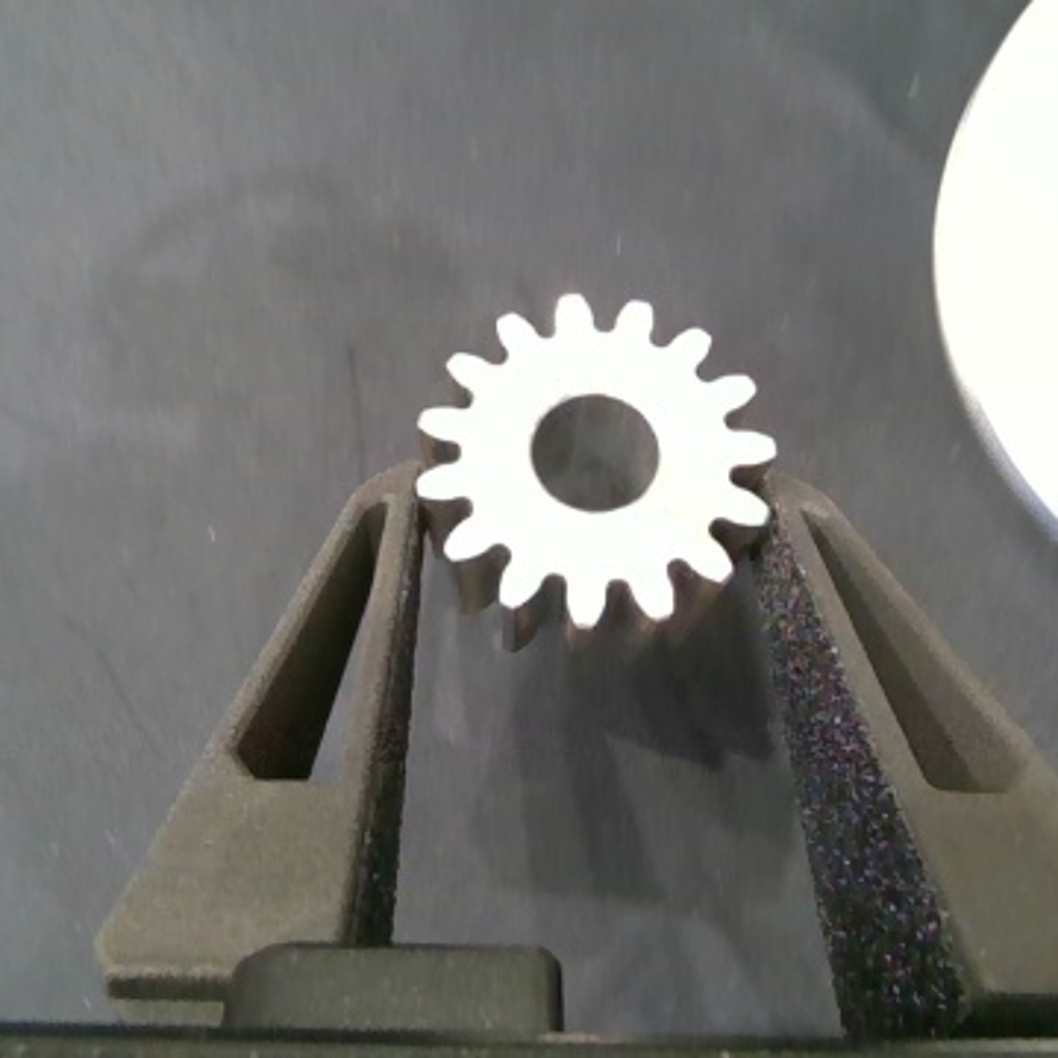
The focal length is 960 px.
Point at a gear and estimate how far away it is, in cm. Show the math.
Location: (627, 524)
Edge pixels: (550, 338), (652, 629)
Size in pixels = √((652 - 550)² + (629 - 338)²) = 308 px
Physical size ≈ 3.6 cm
Depth = focal length × physical size / size in pixels = 960 × 3.6 / 308 = 11.2 cm
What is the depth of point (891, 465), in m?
0.16
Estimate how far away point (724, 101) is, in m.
0.17
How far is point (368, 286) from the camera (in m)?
0.17
